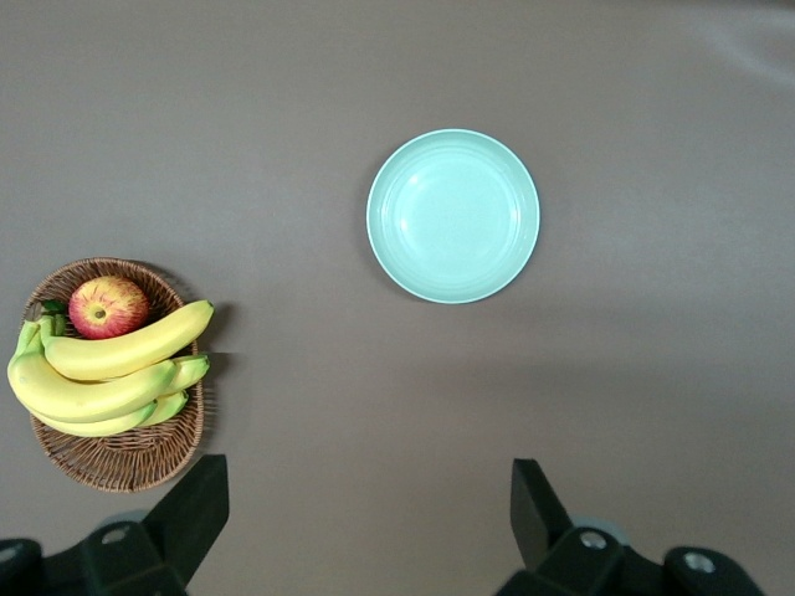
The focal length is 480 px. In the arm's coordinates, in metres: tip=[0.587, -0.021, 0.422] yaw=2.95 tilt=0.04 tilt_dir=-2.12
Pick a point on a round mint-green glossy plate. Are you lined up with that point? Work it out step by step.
Round mint-green glossy plate: pixel (454, 216)
Spot straight below the gripper: (389, 336)
Offset right in the image ≈ 0.079 m
Offset up in the image ≈ 0.142 m
Image right, in the arm's axes = (cos(yaw), sin(yaw)) = (cos(2.95), sin(2.95)) = (-0.982, 0.190)
Image up, in the arm's axes = (-sin(yaw), cos(yaw)) = (-0.190, -0.982)
Move = offset right · image right + offset up · image up = 0.079 · (-0.982, 0.190) + 0.142 · (-0.190, -0.982) = (-0.105, -0.124) m
Goal = tip + move = (0.587, -0.021) + (-0.105, -0.124) = (0.482, -0.145) m
Distance to move = √((-0.105)² + (-0.124)²) = 0.162 m
Lined up (within 0.02 m)? 0.162 ≥ 0.02, so no
